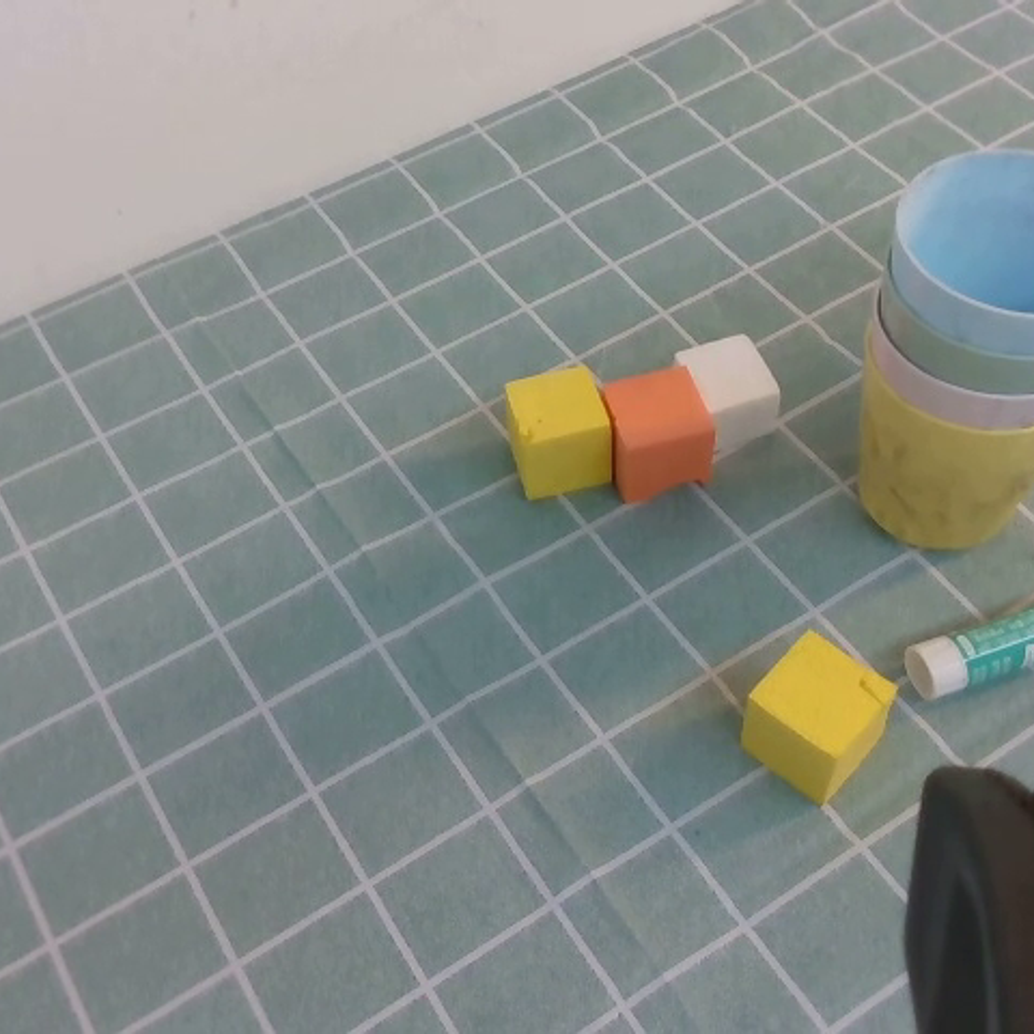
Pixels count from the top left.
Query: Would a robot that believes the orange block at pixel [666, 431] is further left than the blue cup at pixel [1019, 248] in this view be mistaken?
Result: No.
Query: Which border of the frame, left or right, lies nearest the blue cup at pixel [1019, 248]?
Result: Right.
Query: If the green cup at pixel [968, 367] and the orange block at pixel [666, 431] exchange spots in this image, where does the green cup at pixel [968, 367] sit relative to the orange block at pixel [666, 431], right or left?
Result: Left.
